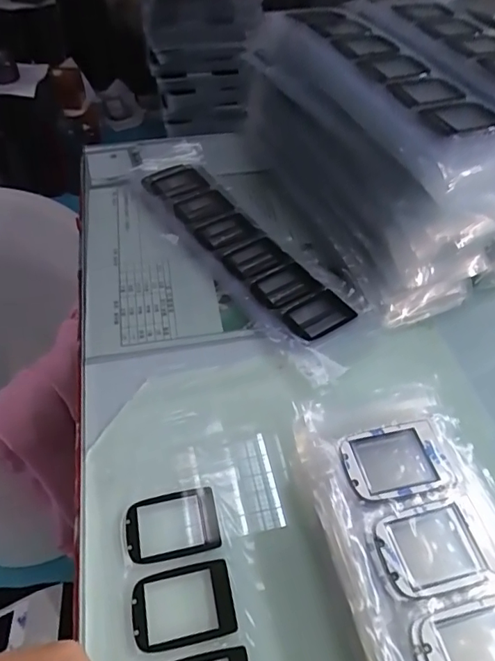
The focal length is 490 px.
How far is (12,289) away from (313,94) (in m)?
0.727

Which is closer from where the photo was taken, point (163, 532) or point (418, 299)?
point (163, 532)

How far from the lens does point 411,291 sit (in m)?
0.369

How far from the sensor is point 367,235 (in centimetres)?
38.4

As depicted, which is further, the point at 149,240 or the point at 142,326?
the point at 149,240

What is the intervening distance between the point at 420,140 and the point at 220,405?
0.226 metres

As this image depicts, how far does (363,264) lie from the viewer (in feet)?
1.265

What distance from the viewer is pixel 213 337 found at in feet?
1.219

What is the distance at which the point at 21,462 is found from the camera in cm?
54.3

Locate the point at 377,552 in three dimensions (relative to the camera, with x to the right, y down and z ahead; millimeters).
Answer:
(58, 99, 217)

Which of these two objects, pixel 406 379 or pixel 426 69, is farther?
pixel 426 69

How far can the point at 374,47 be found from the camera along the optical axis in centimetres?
41.7

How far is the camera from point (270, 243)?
1.411ft

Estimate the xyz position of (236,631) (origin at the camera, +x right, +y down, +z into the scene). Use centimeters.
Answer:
(-0.5, 15.1, 24.3)

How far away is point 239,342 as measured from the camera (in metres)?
0.370

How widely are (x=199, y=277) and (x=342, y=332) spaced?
0.130 metres

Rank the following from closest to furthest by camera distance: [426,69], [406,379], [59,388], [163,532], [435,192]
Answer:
[163,532], [435,192], [406,379], [426,69], [59,388]

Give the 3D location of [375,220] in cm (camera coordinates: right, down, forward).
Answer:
(9.8, -8.4, 37.3)

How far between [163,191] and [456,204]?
0.899 feet

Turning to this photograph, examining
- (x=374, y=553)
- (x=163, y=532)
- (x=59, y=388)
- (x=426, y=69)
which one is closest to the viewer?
(x=374, y=553)

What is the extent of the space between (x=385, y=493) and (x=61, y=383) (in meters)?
0.423

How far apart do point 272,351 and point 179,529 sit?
0.142 meters

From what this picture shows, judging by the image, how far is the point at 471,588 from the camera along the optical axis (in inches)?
8.18
